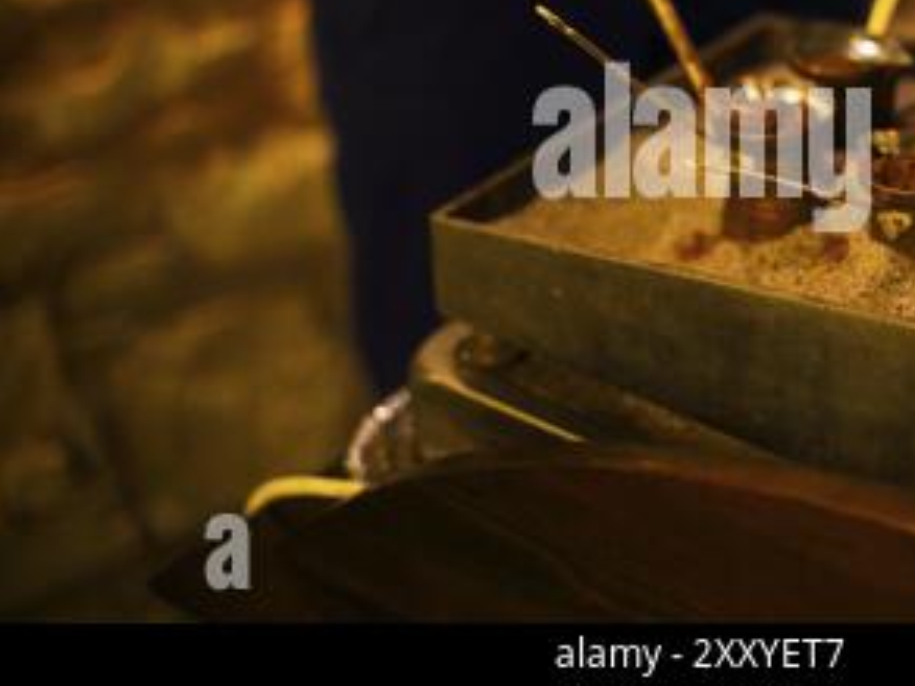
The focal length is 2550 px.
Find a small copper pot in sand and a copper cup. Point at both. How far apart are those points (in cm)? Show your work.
Small copper pot in sand: pixel (763, 176), depth: about 139.0 cm
Copper cup: pixel (853, 64), depth: about 147.8 cm
Gap across the image: about 8.6 cm
Depth gap = 147.8 - 139.0 = 8.8 cm
Total distance = sqrt(gap across the image^2 + depth gap^2) = sqrt(8.6^2 + 8.8^2) = 12.3 cm
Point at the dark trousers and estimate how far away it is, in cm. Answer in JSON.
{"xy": [487, 45], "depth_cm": 195.4}
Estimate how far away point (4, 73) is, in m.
2.361
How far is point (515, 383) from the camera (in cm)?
141.8
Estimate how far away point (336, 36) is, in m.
2.016
